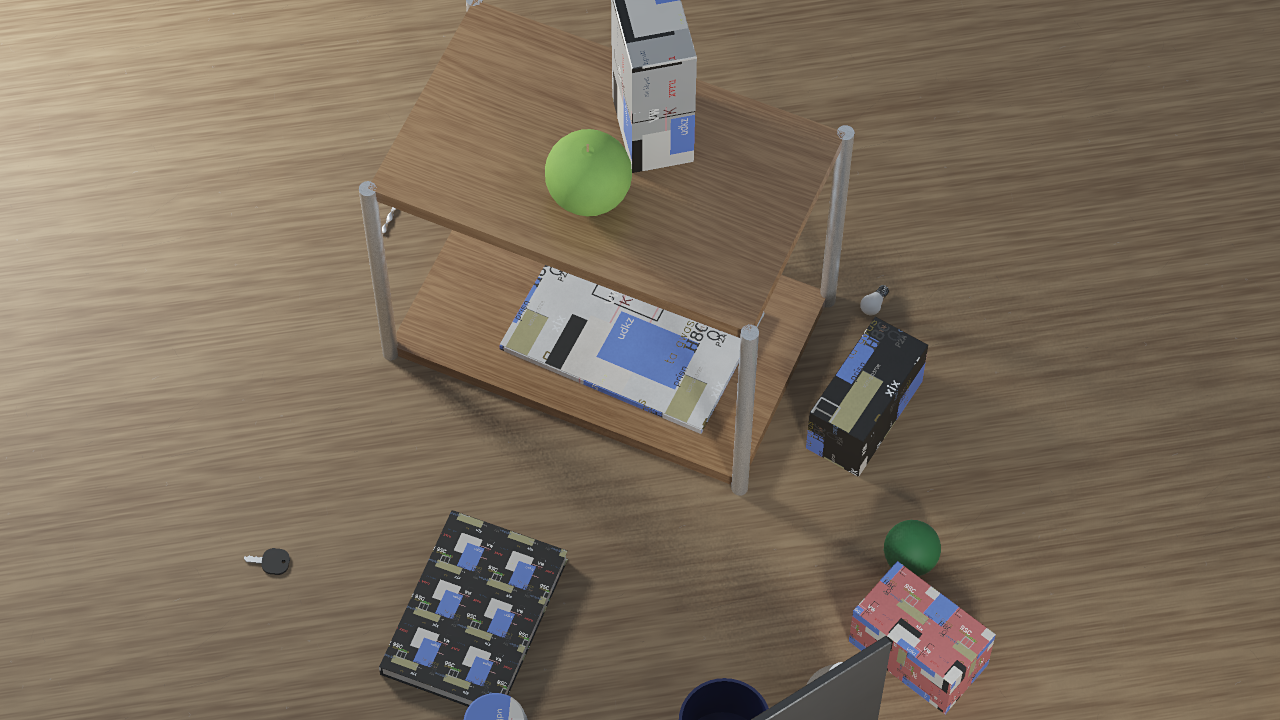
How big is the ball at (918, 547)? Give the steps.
Real size ≈ 5.5 cm
Edges: (885, 538), (939, 554)
Size in the image = √((939 − 885)² + (554 − 538)²) = 56 px
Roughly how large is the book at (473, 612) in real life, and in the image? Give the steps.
Real size ≈ 18.7 cm
Edges: (437, 695), (509, 530)
Size in the image = √((509 − 437)² + (695 − 530)²) = 180 px
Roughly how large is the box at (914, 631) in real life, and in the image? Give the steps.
Real size ≈ 13.1 cm
Edges: (867, 595), (975, 678)
Size in the image = √((975 − 867)² + (678 − 595)²) = 136 px
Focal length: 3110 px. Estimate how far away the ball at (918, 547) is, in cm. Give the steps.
Distance from the camera = focal length × real size ÷ size in the image = 3110 × 5.5 ÷ 56 = 305.4 cm
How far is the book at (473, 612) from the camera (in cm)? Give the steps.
Distance from the camera = focal length × real size ÷ size in the image = 3110 × 18.7 ÷ 180 = 323.1 cm
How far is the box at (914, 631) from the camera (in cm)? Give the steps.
Distance from the camera = focal length × real size ÷ size in the image = 3110 × 13.1 ÷ 136 = 299.6 cm
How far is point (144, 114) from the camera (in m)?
3.359
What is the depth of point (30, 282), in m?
3.257
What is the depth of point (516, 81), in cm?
299.6
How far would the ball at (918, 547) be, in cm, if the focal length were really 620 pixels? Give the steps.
Distance from the camera = focal length × real size ÷ size in the image = 620 × 5.5 ÷ 56 = 60.9 cm
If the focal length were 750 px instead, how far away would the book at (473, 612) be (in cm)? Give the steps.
Distance from the camera = focal length × real size ÷ size in the image = 750 × 18.7 ÷ 180 = 77.9 cm
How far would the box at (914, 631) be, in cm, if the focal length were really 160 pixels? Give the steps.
Distance from the camera = focal length × real size ÷ size in the image = 160 × 13.1 ÷ 136 = 15.4 cm
